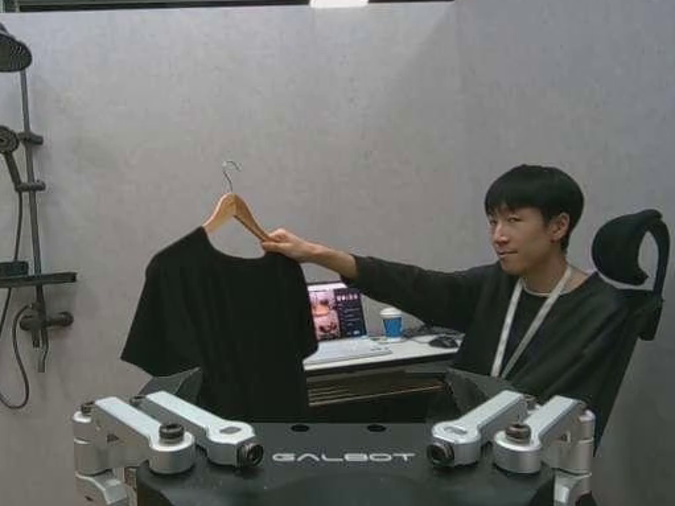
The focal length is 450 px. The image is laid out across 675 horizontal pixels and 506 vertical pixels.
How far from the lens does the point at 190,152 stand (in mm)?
1711

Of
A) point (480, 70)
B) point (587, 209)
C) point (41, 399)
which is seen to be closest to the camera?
point (587, 209)

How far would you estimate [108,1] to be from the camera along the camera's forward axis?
2.933 meters

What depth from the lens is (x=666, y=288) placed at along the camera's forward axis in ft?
3.645

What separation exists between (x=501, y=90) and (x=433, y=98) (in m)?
0.322

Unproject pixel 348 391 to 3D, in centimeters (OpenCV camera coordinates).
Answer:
(3.3, 44.9, 147.9)

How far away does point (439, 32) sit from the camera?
196.0cm

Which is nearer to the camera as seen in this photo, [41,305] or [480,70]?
[41,305]

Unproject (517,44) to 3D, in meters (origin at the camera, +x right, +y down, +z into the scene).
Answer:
(0.604, -0.706, 1.574)

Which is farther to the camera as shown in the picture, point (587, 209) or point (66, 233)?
point (66, 233)

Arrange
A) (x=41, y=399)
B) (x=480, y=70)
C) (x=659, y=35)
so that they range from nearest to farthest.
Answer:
(x=659, y=35) < (x=41, y=399) < (x=480, y=70)

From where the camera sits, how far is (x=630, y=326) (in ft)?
2.882

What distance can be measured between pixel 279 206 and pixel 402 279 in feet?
2.690

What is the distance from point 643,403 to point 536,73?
3.331 feet

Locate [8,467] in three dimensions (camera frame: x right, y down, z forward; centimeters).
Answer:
(-118.0, 77.1, 152.3)

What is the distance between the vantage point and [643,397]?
1223 mm

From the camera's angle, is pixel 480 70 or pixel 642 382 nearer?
pixel 642 382

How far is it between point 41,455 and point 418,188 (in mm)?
1758

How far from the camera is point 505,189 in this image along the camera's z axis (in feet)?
3.078

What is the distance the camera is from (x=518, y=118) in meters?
1.613

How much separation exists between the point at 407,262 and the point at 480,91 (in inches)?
28.61

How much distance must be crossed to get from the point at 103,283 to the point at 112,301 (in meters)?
0.077

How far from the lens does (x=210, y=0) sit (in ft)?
10.226
